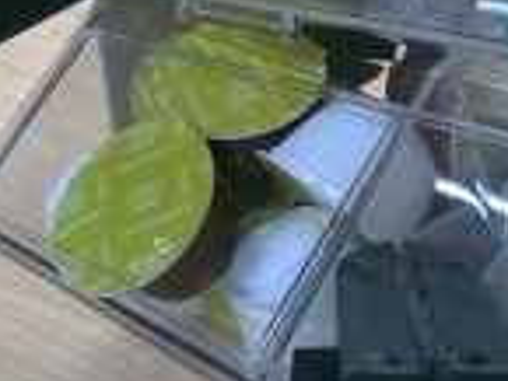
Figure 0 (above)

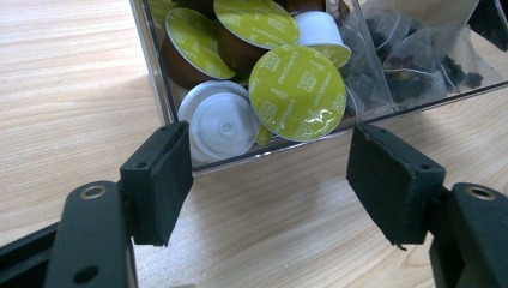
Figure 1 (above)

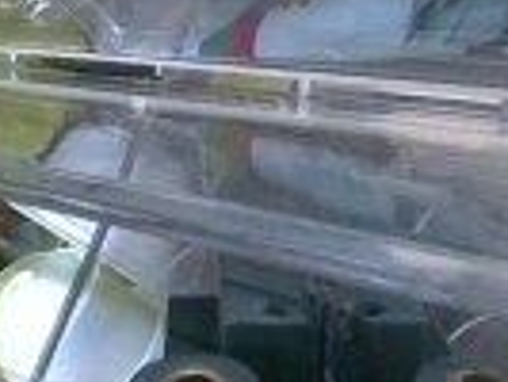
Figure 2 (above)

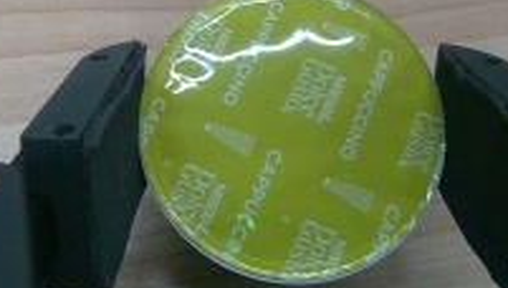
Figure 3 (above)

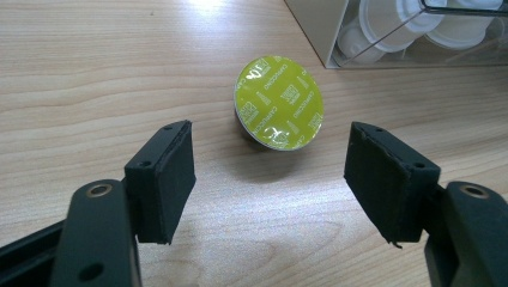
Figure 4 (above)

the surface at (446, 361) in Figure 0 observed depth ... 0.077 m
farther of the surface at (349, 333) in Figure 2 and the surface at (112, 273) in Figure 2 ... the surface at (112, 273) in Figure 2
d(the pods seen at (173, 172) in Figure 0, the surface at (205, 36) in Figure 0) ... 0.058 m
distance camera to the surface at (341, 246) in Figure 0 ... 0.195 m
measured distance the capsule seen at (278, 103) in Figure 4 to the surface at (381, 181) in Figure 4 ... 0.071 m
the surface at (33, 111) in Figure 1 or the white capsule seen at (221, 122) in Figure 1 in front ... the white capsule seen at (221, 122) in Figure 1
